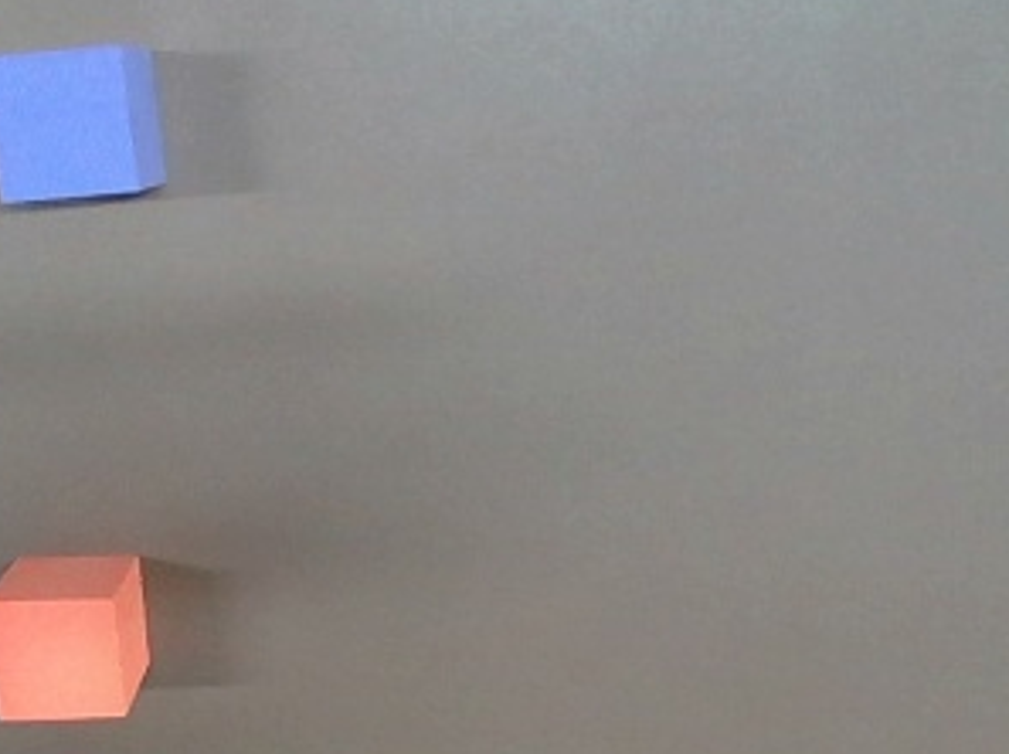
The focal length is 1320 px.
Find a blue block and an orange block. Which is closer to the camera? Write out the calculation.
Blue block: pixel (69, 113), depth ≈ 54.4 cm
Orange block: pixel (62, 616), depth ≈ 60.6 cm
Compare the depths: 54.4 < 60.6
Closer: blue block
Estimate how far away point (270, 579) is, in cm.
65.5
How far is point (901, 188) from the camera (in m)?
0.594
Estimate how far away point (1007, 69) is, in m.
0.578
